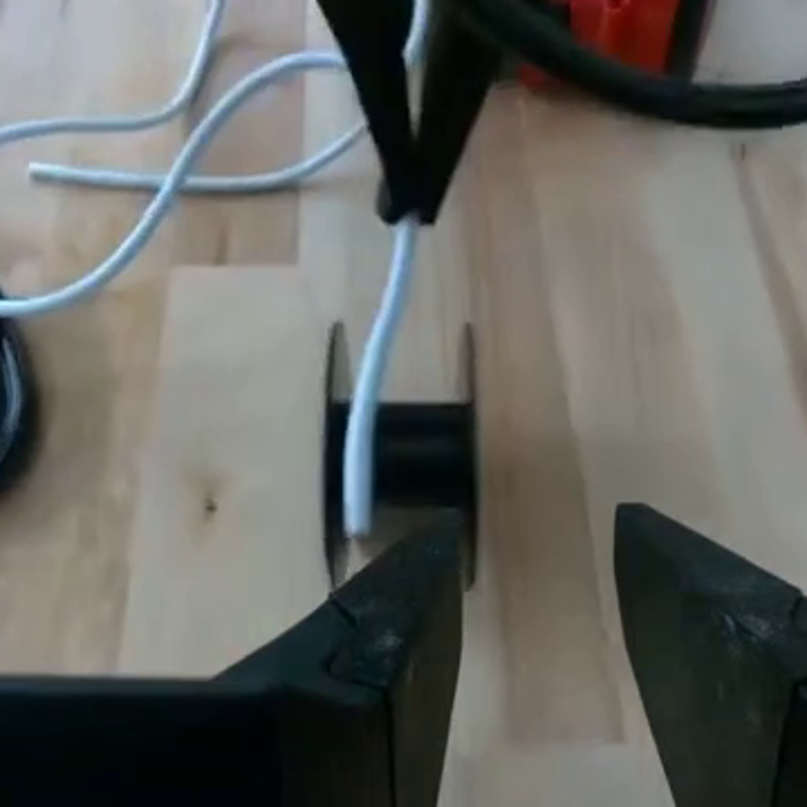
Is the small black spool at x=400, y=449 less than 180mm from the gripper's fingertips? Yes.
